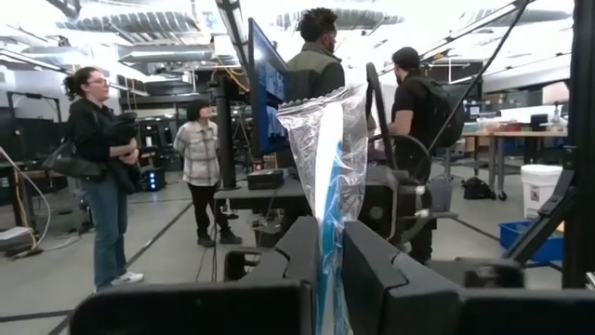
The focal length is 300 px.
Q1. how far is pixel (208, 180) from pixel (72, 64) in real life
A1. Best guess: 332.0 cm.

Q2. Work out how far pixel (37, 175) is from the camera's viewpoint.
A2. Around 354.4 cm.

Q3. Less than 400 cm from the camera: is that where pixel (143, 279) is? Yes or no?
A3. Yes

